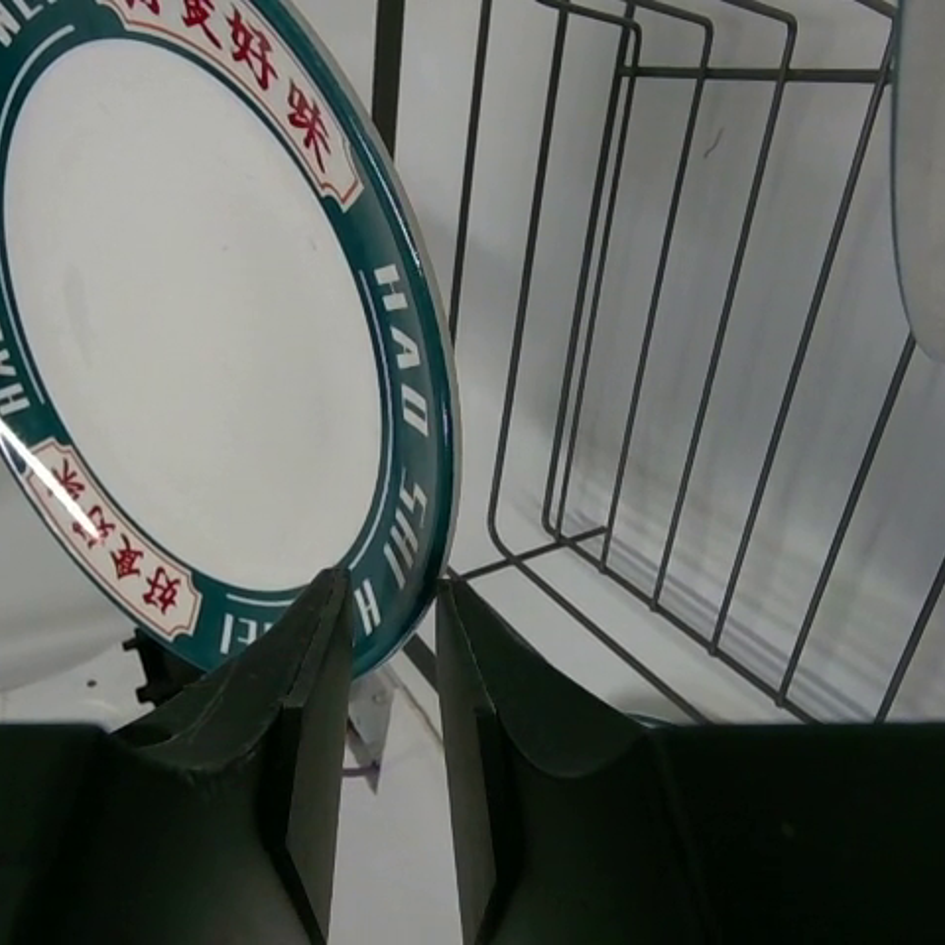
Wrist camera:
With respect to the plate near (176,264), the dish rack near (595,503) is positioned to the right in the frame.
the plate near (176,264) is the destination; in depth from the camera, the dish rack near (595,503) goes closer
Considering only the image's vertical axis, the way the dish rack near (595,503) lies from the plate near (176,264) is down.
